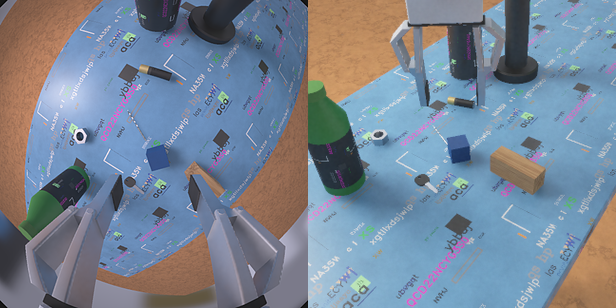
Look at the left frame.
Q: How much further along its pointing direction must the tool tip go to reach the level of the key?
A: 9.8 centimeters
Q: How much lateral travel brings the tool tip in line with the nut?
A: 13.9 centimeters left
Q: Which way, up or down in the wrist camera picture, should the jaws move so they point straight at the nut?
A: up
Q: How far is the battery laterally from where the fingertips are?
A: 0.1 centimeters left
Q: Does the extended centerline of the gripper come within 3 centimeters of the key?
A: no
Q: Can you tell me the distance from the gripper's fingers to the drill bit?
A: 11.2 centimeters
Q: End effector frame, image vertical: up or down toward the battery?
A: up
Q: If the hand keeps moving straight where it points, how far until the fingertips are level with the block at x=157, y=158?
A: 7.3 centimeters
